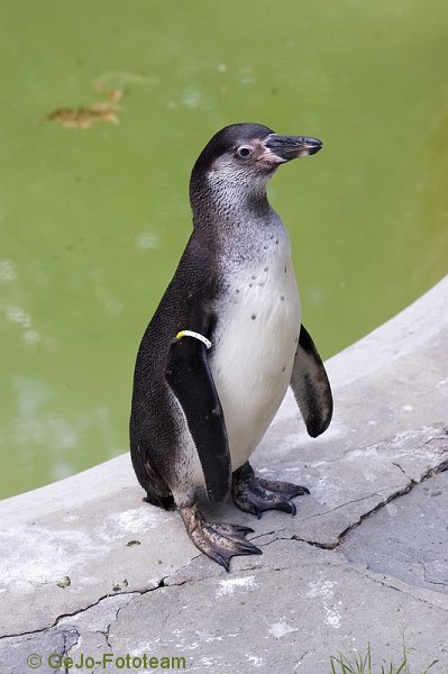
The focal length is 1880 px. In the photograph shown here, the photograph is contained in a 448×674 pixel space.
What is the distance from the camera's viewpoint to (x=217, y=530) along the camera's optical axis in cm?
440

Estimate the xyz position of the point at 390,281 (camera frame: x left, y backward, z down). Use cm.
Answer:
(-74, -843, -25)

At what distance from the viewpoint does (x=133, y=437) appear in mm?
4530

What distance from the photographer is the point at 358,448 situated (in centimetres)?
494

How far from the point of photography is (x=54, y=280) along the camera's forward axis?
8543 mm

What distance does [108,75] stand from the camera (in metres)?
10.9

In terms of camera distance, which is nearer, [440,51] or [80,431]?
[80,431]

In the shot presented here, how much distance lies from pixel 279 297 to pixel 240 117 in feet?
20.9

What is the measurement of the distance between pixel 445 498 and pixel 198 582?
77 centimetres

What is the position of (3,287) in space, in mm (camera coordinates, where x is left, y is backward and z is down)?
(999, -8543, -227)

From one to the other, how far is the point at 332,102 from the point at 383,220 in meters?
1.77

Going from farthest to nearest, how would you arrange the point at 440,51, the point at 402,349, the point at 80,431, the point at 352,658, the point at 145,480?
the point at 440,51, the point at 80,431, the point at 402,349, the point at 145,480, the point at 352,658

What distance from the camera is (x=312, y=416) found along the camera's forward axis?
473 centimetres

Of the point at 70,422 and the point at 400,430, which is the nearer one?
the point at 400,430

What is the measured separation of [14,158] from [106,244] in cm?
116

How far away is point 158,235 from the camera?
9.03 m

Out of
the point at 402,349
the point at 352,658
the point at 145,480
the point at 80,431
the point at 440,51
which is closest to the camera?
the point at 352,658

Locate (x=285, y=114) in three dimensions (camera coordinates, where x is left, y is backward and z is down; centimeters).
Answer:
(-34, -1040, -123)

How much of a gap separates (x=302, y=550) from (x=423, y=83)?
6.78 m

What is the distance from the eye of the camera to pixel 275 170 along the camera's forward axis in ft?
13.5

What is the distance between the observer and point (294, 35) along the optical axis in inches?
458

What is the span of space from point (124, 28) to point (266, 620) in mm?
8143

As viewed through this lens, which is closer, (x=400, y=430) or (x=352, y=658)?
(x=352, y=658)
